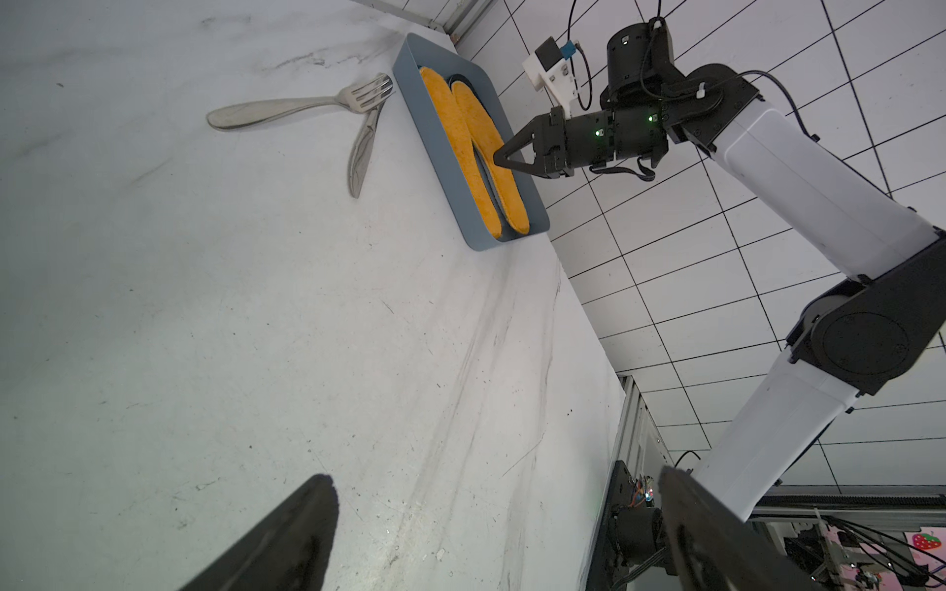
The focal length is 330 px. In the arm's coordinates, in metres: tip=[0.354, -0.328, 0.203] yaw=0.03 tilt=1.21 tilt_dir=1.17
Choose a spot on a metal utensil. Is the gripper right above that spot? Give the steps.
Metal utensil: pixel (359, 97)
Spot straight below the gripper: (267, 500)
Gap right in the picture ~ -0.024 m, ignoring height (the point only appears right of the landing spot because of the viewpoint)
Gap up in the picture ~ 0.355 m
Picture right, in the arm's axes = (cos(yaw), sin(yaw)) = (cos(0.03), sin(0.03)) = (1.000, 0.030)
Picture up, in the arm's axes = (-sin(yaw), cos(yaw)) = (-0.030, 1.000)
Move = gap right * picture right + gap up * picture up = -0.024 * (1.000, 0.030) + 0.355 * (-0.030, 1.000) = (-0.035, 0.354) m
Goal = tip + move = (0.354, -0.328) + (-0.035, 0.354) = (0.319, 0.026) m
Length of the move = sqrt((-0.035)**2 + 0.354**2) = 0.356 m
Lined up (within 0.02 m)? 0.356 >= 0.02, so no
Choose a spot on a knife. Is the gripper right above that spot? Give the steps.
Knife: pixel (359, 158)
Spot straight below the gripper: (267, 500)
Gap right in the picture ~ -0.006 m, ignoring height (the point only appears right of the landing spot because of the viewpoint)
Gap up in the picture ~ 0.282 m
Picture right, in the arm's axes = (cos(yaw), sin(yaw)) = (cos(0.03), sin(0.03)) = (1.000, 0.030)
Picture up, in the arm's axes = (-sin(yaw), cos(yaw)) = (-0.030, 1.000)
Move = gap right * picture right + gap up * picture up = -0.006 * (1.000, 0.030) + 0.282 * (-0.030, 1.000) = (-0.014, 0.282) m
Goal = tip + move = (0.354, -0.328) + (-0.014, 0.282) = (0.340, -0.046) m
Length of the move = sqrt((-0.014)**2 + 0.282**2) = 0.282 m
Lined up (within 0.02 m)? 0.282 >= 0.02, so no
